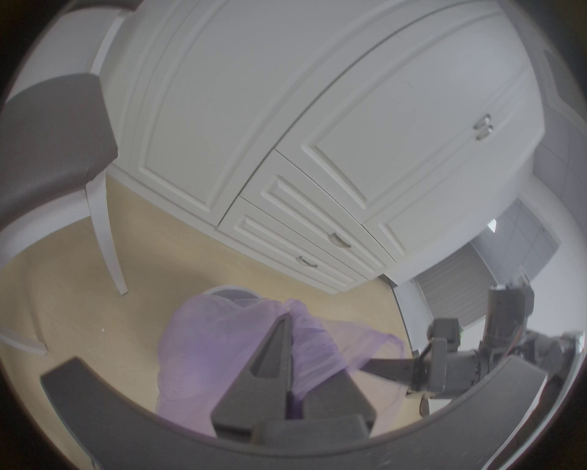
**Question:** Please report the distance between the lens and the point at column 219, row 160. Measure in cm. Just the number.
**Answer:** 39.5

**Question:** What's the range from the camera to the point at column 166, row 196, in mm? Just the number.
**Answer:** 461

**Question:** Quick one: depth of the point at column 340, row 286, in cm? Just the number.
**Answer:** 87.9

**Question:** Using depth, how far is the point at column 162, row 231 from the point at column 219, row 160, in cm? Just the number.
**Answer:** 34.3

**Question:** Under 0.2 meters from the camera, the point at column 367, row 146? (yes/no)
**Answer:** No

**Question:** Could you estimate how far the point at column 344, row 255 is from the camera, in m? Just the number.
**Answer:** 0.676

